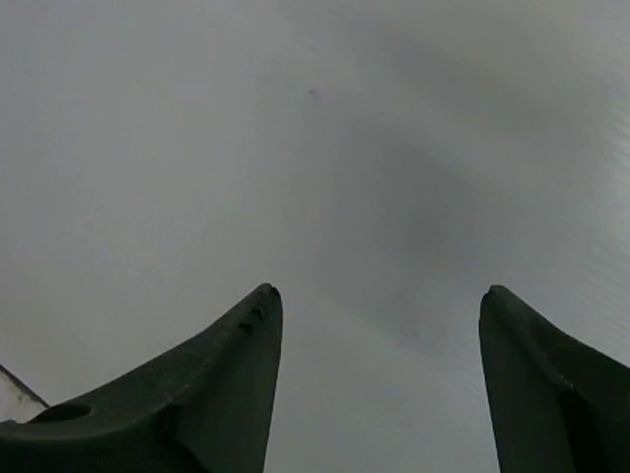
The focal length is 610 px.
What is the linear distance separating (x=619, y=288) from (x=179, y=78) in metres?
0.241

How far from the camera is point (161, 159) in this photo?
0.340 meters

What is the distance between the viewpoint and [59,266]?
1.261 ft

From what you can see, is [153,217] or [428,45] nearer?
[428,45]

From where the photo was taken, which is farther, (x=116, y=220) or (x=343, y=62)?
(x=116, y=220)

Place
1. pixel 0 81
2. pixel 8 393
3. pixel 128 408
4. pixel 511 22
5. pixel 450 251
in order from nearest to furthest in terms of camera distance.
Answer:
pixel 128 408
pixel 511 22
pixel 450 251
pixel 0 81
pixel 8 393

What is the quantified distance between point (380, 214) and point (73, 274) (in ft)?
0.651

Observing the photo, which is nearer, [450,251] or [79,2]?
[450,251]

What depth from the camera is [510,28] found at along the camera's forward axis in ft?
0.822

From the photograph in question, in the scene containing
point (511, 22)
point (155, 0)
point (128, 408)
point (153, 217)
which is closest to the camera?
point (128, 408)

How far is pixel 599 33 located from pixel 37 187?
1.055 ft

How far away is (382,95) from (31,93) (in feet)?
0.710

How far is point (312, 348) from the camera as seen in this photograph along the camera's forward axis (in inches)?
12.62

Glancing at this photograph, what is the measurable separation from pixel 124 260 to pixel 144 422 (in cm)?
30.4

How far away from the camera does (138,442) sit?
0.219 ft

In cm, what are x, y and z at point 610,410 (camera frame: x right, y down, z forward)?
(3.5, 2.1, 7.0)

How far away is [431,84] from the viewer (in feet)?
0.885

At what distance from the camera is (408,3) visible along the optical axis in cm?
26.7

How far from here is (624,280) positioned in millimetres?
249

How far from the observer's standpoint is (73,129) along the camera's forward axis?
1.187ft

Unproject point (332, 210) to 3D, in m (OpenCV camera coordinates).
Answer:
(0.009, -0.013, 0.302)

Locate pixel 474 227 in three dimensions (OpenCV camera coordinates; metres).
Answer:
(0.074, -0.004, 0.273)

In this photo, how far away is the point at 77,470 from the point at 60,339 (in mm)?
367
